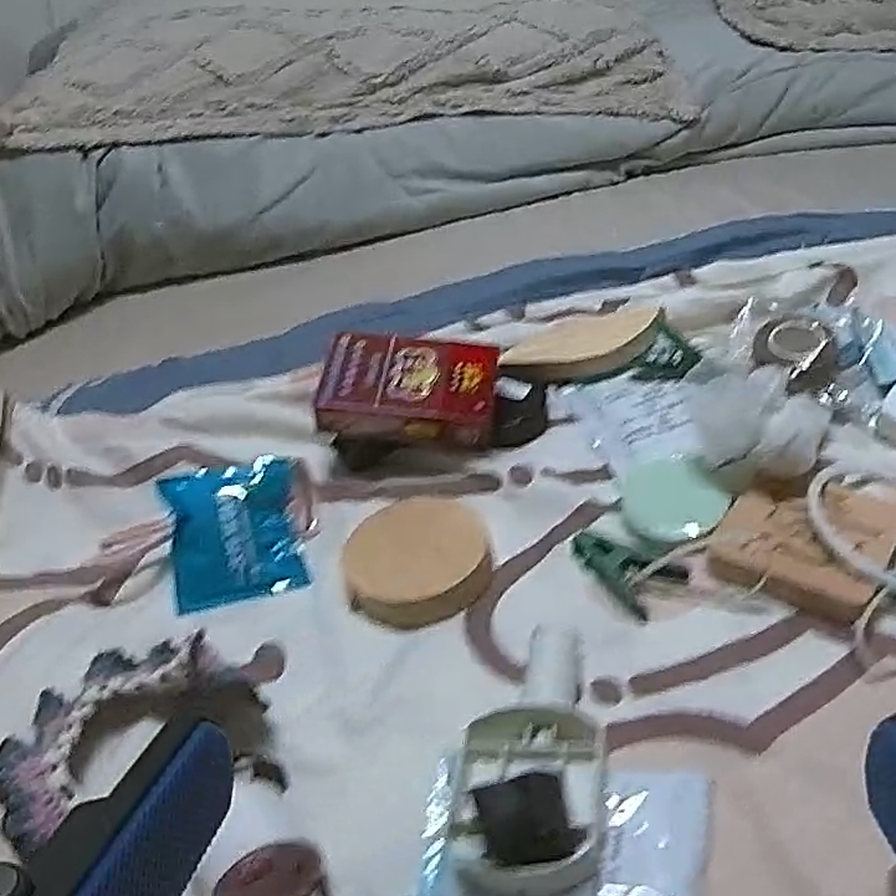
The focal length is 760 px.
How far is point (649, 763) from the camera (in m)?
0.254
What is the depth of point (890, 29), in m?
0.708
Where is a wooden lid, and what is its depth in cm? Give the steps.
Position in the image: (421, 556)
Edges: (346, 580), (488, 544)
Size in pixels = sqrt((488 - 346)^2 + (580 - 544)^2) = 146 px
Real size: about 6.4 cm
Distance from the camera = focal length * real size / size in pixels = 760 * 6.4 / 146 = 33.3 cm
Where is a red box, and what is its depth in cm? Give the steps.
Position in the image: (400, 388)
Edges: (318, 380), (495, 397)
Size in pixels = sqrt((495 - 318)^2 + (397 - 380)^2) = 178 px
Real size: about 8.9 cm
Distance from the camera = focal length * real size / size in pixels = 760 * 8.9 / 178 = 38.0 cm
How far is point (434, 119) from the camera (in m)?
0.649
